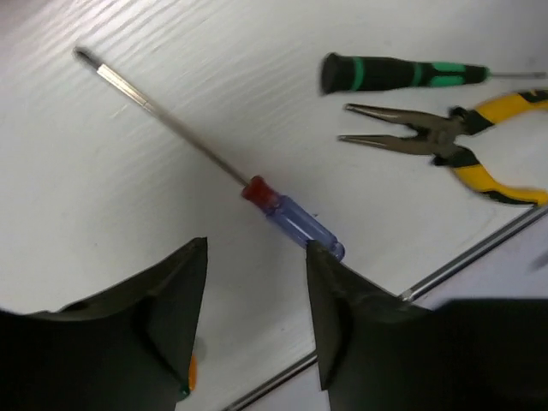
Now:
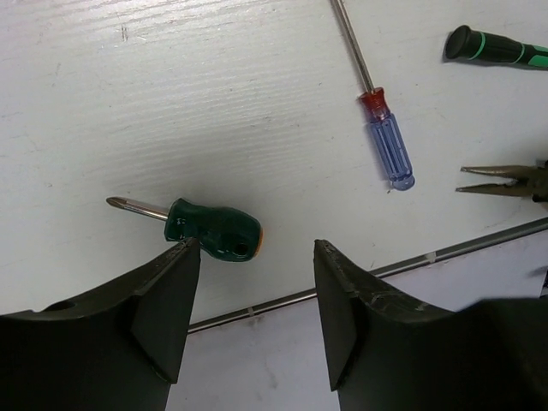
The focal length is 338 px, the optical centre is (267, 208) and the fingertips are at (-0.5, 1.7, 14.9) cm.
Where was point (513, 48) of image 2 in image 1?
[402, 74]
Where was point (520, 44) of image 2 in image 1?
[411, 64]
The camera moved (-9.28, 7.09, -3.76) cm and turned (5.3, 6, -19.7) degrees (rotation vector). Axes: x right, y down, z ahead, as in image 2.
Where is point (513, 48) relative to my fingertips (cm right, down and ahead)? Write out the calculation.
In image 1: (402, 74)
Lens distortion: small
Corrected for the turn = (402, 74) rotated by (-5.3, -6, 19.7) degrees = (390, 156)
Shift in x = 390 - 513 = -123 px
Pixels from centre = 390 - 267 = 123 px
Depth = (focal length × move right - pixels from centre × move ahead) / shift = (338 × (-9.28) - 123 × (-3.76)) / (-123) = (-3136.64 - (-462.48)) / (-123) = -2674.16 / (-123) = 21.7 cm
Right of the camera ≈ 16.0 cm
Down from the camera ≈ -10.5 cm
From the fingertips = (right, down, depth) - fingertips = (16.0, -10.5, 21.7) - (-0.5, 1.7, 14.9) = (16.5, -12.2, 6.8) cm
Would closing now pinch that exact spot? no
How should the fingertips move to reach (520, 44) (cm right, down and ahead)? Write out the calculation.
In image 1: (411, 64)
Lens distortion: small
Corrected for the turn = (411, 64) rotated by (-5.3, -6, 19.7) degrees = (400, 151)
Shift in x = 400 - 520 = -120 px
Pixels from centre = 400 - 267 = 133 px
Depth = (focal length × move right - pixels from centre × move ahead) / shift = (338 × (-9.28) - 133 × (-3.76)) / (-120) = (-3136.64 - (-500.08)) / (-120) = -2636.56 / (-120) = 22.0 cm
Right of the camera ≈ 16.7 cm
Down from the camera ≈ -10.9 cm
From the fingertips = (right, down, depth) - fingertips = (16.7, -10.9, 22.0) - (-0.5, 1.7, 14.9) = (17.2, -12.6, 7.1) cm
Would closing now pinch that exact spot? no
